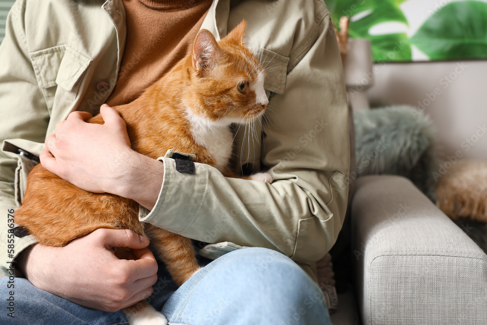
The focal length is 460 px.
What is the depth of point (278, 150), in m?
0.71
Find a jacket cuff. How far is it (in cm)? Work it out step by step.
Location: (177, 194)
Endpoints: (164, 228), (193, 155)
Apparent size = sqrt((193 - 164)^2 + (228 - 155)^2) = 79 px
Physical size: about 10.5 cm
Distance from the camera = focal length * physical size / apparent size = 460 * 10.5 / 79 = 61.1 cm
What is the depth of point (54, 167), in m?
0.65
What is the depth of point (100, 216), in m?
0.62
